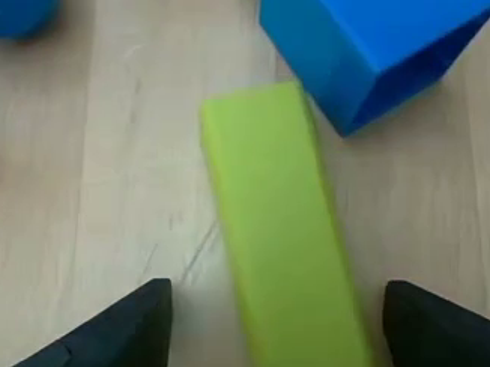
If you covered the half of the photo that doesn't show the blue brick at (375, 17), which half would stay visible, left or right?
right
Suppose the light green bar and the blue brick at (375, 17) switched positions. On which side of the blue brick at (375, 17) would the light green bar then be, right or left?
right
